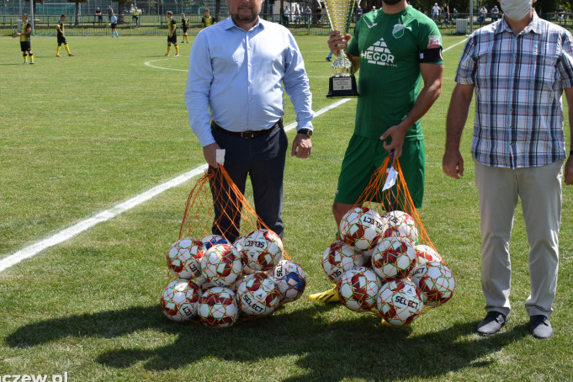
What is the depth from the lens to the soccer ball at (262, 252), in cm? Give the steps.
Edges: (241, 250), (283, 250)
Physical size across the line of sight ≈ 26.4 cm
Apparent size = 283 − 241 = 42 px
Focal length ≈ 710 px
Depth = focal length × physical size / apparent size = 710 × 26.4 / 42 = 446.3 cm
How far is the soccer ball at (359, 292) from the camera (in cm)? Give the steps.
Edges: (359, 266), (359, 312)
Physical size across the line of sight ≈ 27.3 cm
Apparent size = 312 − 266 = 46 px
Depth = focal length × physical size / apparent size = 710 × 27.3 / 46 = 421.4 cm
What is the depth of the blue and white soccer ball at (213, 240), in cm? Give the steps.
Edges: (202, 243), (225, 237)
Physical size across the line of sight ≈ 15.4 cm
Apparent size = √((225 − 202)² + (243 − 237)²) = 24 px
Depth = focal length × physical size / apparent size = 710 × 15.4 / 24 = 455.6 cm
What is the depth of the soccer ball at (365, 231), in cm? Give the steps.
Edges: (343, 215), (380, 237)
Physical size across the line of sight ≈ 26.3 cm
Apparent size = √((380 − 343)² + (237 − 215)²) = 43 px
Depth = focal length × physical size / apparent size = 710 × 26.3 / 43 = 434.3 cm
